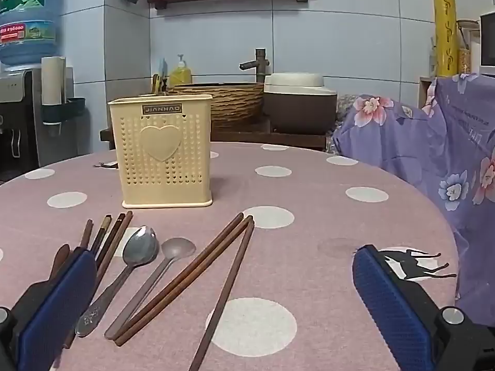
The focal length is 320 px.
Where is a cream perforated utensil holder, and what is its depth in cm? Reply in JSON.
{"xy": [163, 135], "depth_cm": 42.1}
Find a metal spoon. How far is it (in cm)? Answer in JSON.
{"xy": [177, 247], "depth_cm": 33.4}
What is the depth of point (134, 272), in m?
0.296
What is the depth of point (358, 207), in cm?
43.0
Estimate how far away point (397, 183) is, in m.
0.512
